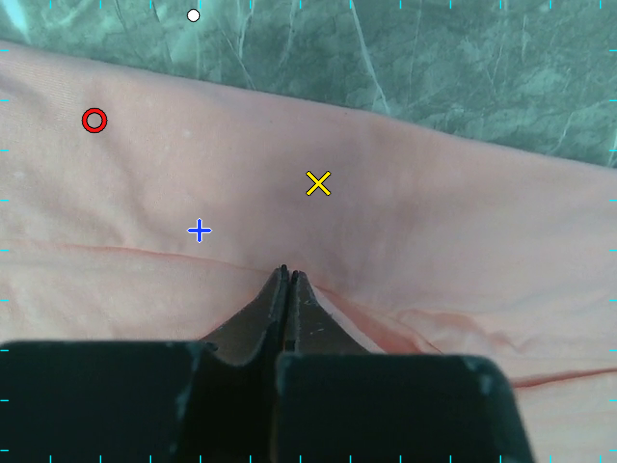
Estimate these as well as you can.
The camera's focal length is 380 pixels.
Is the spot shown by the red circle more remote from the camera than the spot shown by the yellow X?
No.
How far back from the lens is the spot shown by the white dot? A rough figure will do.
I'd estimate 13 centimetres.
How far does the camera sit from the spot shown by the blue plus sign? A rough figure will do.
Depth: 15 centimetres.
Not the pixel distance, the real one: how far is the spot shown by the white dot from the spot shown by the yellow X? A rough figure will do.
I'd say 7 centimetres.
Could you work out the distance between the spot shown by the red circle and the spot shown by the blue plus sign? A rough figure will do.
5 centimetres
